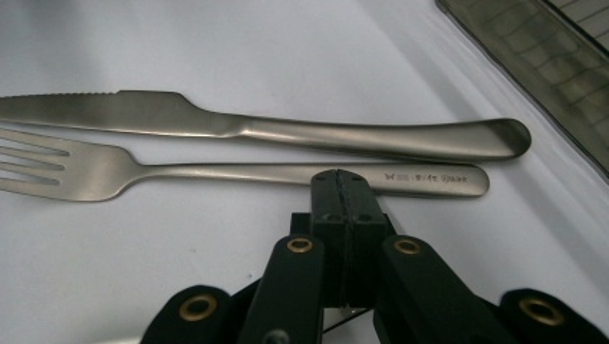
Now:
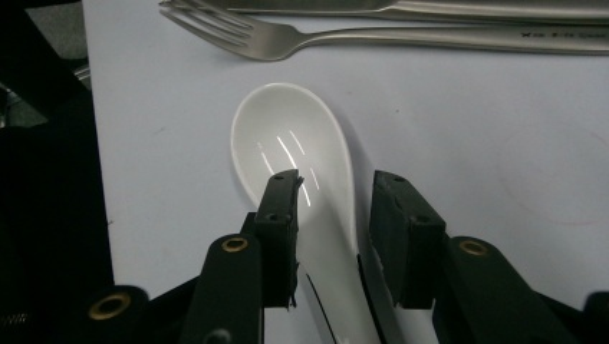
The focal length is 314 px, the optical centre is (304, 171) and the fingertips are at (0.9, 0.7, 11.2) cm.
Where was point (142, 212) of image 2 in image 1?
out of view
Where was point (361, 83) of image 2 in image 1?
[208, 236]
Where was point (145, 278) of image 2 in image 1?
out of view
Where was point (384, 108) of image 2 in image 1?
[234, 273]
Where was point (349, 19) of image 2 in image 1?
[195, 141]
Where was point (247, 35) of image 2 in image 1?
[59, 166]
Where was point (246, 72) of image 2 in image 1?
[60, 217]
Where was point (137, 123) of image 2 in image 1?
out of view
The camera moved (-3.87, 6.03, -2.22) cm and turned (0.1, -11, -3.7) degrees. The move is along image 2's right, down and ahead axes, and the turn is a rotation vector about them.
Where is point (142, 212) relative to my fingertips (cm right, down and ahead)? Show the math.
Same point in image 1: out of view, so can't triangulate
Depth by eye: about 13.2 cm
Right of the camera = (x - centre x) * depth / focal length = (142 - 304) * 13.2 / 314 = -6.8 cm
Down from the camera = (y - centre y) * depth / focal length = (212 - 171) * 13.2 / 314 = 1.7 cm
From the fingertips = (right, down, depth) - fingertips = (-6.8, 1.7, 13.2) - (0.9, 0.7, 11.2) = (-7.7, 1.0, 2.0) cm
Between the fingers? no
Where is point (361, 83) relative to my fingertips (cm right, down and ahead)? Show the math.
Same point in image 1: (208, 236)
Lens distortion: small
Corrected for the turn = (208, 236) rotated by (-0.1, 11, 3.7) degrees = (267, 230)
Shift in y = 230 - 83 = 147 px
Pixels from centre = 230 - 171 = 59 px
Depth = (focal length * move down - pixels from centre * move ahead) / shift = (314 * 6.03 - 59 * (-2.22)) / 147 = (1893.42 - (-130.98)) / 147 = 2024.4 / 147 = 13.8 cm
Right of the camera = (x - centre x) * depth / focal length = (361 - 304) * 13.8 / 314 = 2.5 cm
Down from the camera = (y - centre y) * depth / focal length = (83 - 171) * 13.8 / 314 = -3.9 cm
From the fingertips = (right, down, depth) - fingertips = (2.5, -3.9, 13.8) - (0.9, 0.7, 11.2) = (1.6, -4.6, 2.6) cm
Between the fingers? no
